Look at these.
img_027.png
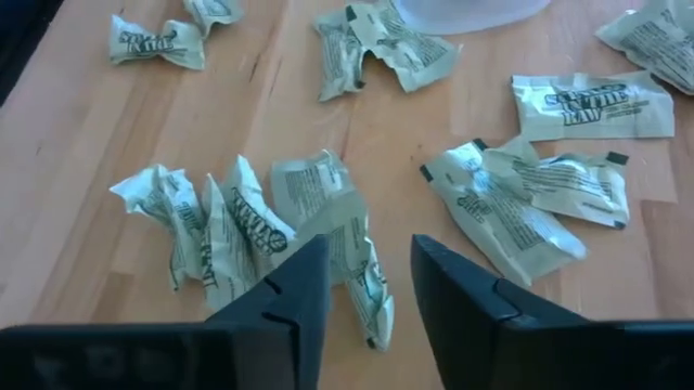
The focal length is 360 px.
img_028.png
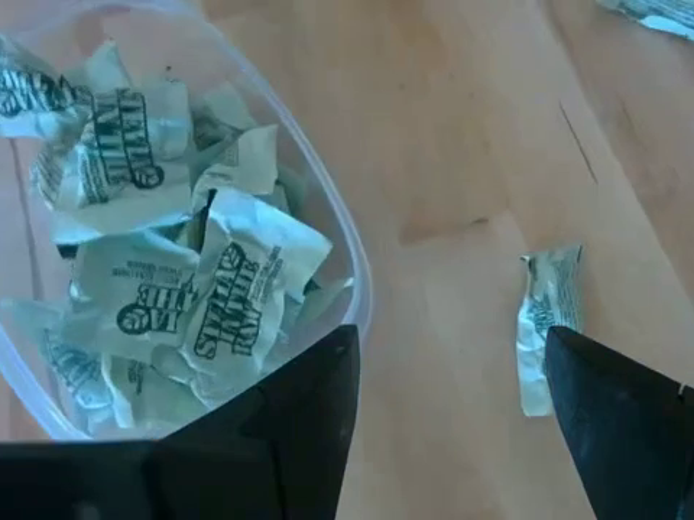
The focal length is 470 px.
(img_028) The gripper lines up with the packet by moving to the left.
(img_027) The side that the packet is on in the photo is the right.
